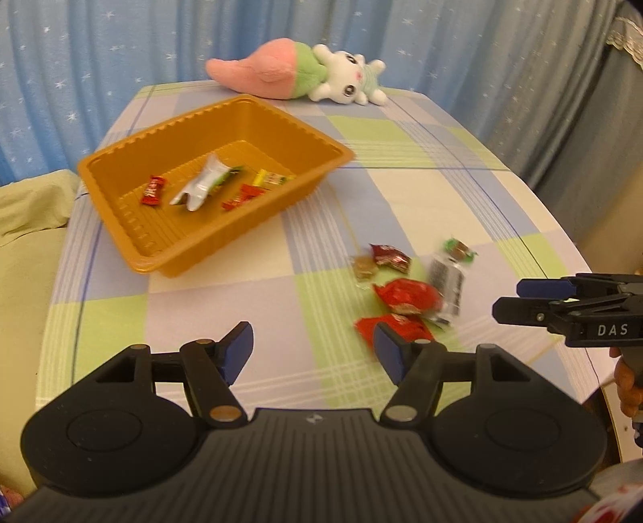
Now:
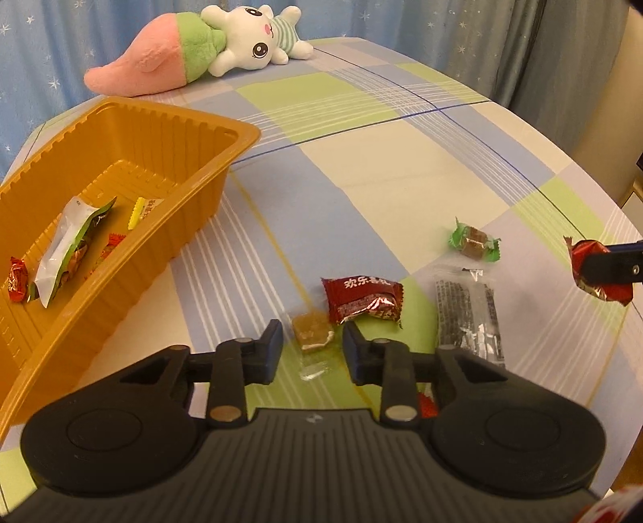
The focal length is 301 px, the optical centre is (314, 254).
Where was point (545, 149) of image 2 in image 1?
[540, 215]
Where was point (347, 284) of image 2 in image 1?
[382, 247]
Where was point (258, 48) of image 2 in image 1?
[348, 89]
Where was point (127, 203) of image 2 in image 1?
[250, 170]
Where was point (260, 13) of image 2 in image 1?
[355, 61]
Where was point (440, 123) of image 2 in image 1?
[463, 178]
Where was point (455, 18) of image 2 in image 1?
[509, 92]
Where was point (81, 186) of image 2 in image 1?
[211, 147]
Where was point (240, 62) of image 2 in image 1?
[332, 95]
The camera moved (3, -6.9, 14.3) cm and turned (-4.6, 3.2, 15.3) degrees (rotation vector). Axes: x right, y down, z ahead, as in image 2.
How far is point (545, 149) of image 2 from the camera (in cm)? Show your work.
Same point in image 1: (540, 215)
Lens distortion: too large to triangulate
Estimated depth ~ 32.6 cm
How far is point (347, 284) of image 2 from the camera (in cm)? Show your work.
Same point in image 1: (382, 247)
Lens distortion: small
Corrected for the turn = (382, 247) rotated by (4.6, -3.2, -15.3) degrees = (358, 208)
Shift in y = 208 - 284 = -76 px
Pixels from centre = 208 - 254 = -46 px
Depth = (focal length * move down - pixels from centre * move ahead) / shift = (301 * (-6.9) - (-46) * 14.3) / (-76) = (-2076.9 - (-657.8)) / (-76) = -1419.1 / (-76) = 18.7 cm
